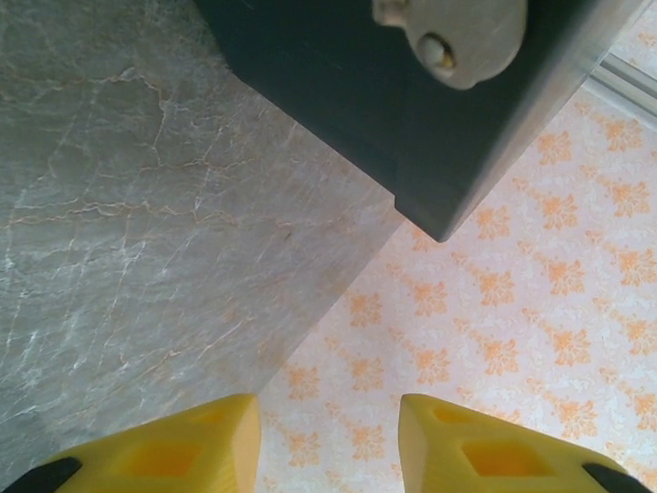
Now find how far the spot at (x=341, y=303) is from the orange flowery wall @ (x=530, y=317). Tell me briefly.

The orange flowery wall @ (x=530, y=317) and the spot at (x=341, y=303) sit about 0.265 m from each other.

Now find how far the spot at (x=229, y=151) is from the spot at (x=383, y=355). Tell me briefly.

The spot at (x=383, y=355) and the spot at (x=229, y=151) sit about 0.531 m from each other.

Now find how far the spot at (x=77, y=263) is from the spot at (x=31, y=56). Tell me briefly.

The spot at (x=31, y=56) and the spot at (x=77, y=263) sit about 0.063 m from each other.

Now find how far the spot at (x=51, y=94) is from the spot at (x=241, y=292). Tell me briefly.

The spot at (x=241, y=292) and the spot at (x=51, y=94) sit about 0.183 m from each other.

